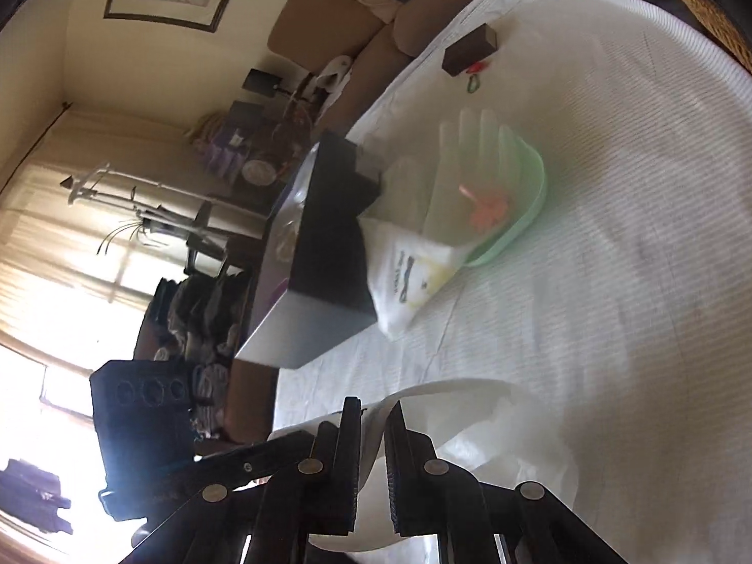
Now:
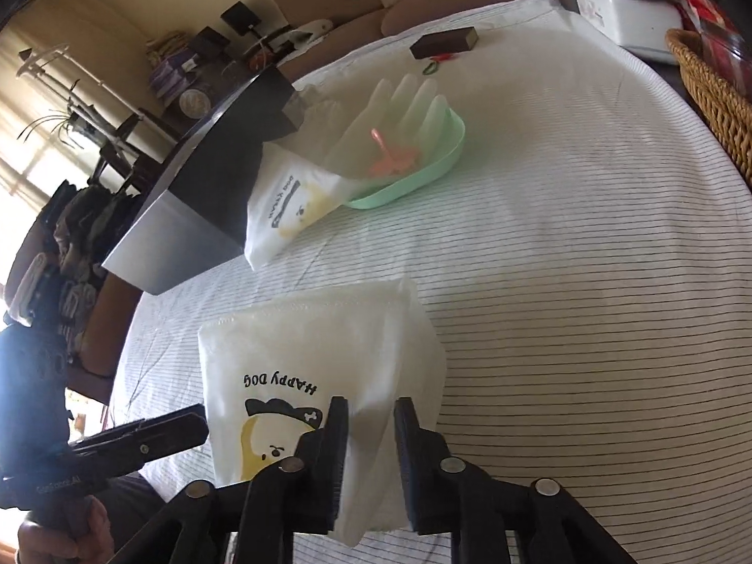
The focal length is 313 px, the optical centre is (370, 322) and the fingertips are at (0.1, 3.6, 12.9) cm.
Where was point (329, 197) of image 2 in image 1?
[446, 267]
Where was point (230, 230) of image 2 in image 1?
[357, 306]
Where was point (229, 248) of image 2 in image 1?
[358, 320]
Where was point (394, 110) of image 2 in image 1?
[467, 154]
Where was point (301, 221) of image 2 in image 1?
[427, 293]
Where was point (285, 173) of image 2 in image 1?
[394, 248]
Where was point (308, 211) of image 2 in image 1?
[431, 283]
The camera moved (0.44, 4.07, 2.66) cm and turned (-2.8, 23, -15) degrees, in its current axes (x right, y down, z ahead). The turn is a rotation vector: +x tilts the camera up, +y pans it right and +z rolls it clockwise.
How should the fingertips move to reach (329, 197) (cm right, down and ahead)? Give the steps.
Match in image 1: (446, 267)
Lens distortion: too large to triangulate
Depth by eye ≈ 21.3 cm
Right of the camera ≈ -3.0 cm
Down from the camera ≈ -9.1 cm
Offset = (right, down, depth) - fingertips = (-3.0, -9.1, 21.3) - (0.1, 3.6, 12.9) = (-3.1, -12.7, 8.4) cm
Between the fingers? no
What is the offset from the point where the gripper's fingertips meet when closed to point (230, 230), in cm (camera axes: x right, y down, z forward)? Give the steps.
Match in image 1: (357, 306)
Lens distortion: too large to triangulate
Depth by eye ≈ 29.7 cm
Right of the camera ≈ -14.8 cm
Down from the camera ≈ -9.7 cm
Offset = (right, down, depth) - fingertips = (-14.8, -9.7, 29.7) - (0.1, 3.6, 12.9) = (-14.9, -13.3, 16.8) cm
Between the fingers? no
